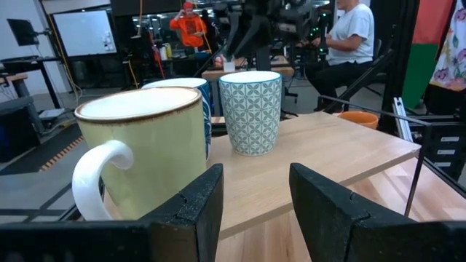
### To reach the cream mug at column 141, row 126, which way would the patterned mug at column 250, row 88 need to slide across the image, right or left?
left

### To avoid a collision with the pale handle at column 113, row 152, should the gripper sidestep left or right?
right

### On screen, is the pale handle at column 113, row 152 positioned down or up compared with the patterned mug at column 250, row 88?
down

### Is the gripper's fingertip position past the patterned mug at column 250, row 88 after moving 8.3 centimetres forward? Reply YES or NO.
NO

